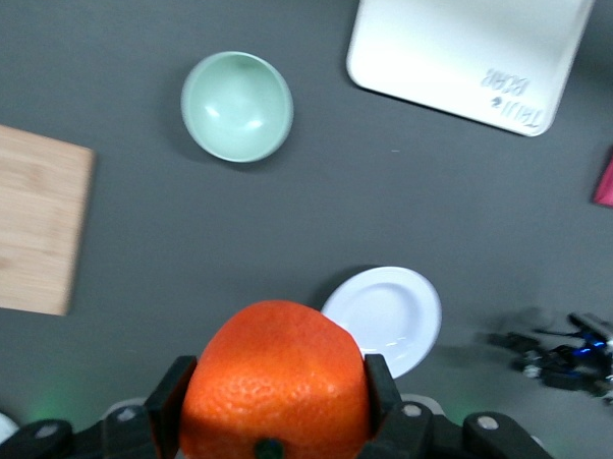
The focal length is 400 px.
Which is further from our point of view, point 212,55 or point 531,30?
point 531,30

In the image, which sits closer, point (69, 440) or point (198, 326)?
point (69, 440)

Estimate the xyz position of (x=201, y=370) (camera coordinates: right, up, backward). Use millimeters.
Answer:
(-40, -54, -147)

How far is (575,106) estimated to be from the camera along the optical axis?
0.69 meters

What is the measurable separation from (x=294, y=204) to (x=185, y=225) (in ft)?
0.54

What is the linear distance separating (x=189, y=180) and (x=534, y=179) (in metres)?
0.59

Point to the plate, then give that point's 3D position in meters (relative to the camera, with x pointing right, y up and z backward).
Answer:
(390, 318), at (0.148, -0.156, -0.691)

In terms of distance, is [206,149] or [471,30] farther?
[471,30]

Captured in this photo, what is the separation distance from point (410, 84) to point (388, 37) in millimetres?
76

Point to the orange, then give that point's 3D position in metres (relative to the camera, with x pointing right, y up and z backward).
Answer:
(275,387), at (-0.011, -0.055, -0.135)

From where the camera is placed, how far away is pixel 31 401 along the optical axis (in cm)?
58.0

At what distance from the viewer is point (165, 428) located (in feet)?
0.39

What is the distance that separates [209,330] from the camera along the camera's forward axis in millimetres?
624

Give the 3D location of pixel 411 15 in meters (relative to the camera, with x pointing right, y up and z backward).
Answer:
(0.155, 0.314, -0.584)

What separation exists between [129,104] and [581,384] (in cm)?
82.2

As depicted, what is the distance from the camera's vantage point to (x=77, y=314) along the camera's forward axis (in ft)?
1.87

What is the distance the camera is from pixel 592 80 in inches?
27.15

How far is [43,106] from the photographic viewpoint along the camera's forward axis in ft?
1.64

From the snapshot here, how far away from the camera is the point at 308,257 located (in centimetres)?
63.7
